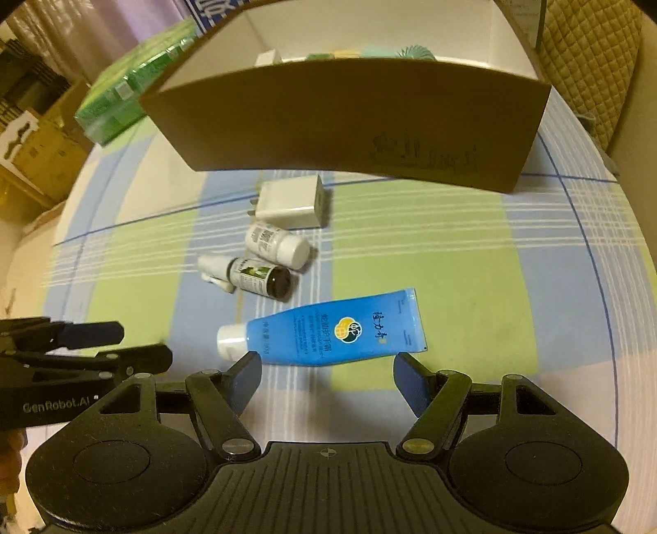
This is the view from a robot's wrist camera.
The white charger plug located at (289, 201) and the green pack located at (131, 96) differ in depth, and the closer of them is the white charger plug.
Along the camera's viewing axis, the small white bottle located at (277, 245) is 8.9 in out.
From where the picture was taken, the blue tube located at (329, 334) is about 8.1 in away.
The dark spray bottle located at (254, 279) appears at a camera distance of 8.7 in.
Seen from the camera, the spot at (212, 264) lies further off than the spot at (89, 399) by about 5.5 in.
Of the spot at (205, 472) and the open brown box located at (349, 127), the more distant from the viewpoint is the open brown box located at (349, 127).
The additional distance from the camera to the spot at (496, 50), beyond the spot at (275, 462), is 7.5 in.
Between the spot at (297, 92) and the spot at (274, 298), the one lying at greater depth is the spot at (274, 298).
